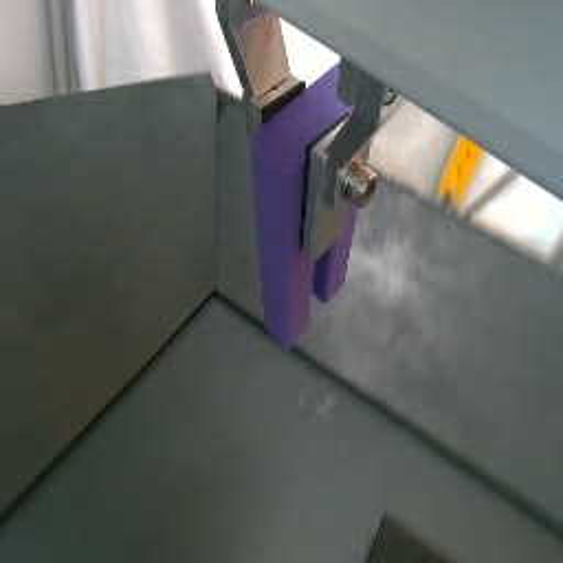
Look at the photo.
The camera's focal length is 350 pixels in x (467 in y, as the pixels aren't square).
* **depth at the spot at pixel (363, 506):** 32 cm
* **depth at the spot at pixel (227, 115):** 50 cm
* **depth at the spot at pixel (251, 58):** 11 cm
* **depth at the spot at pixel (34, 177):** 29 cm
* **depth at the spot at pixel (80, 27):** 69 cm
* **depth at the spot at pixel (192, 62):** 61 cm
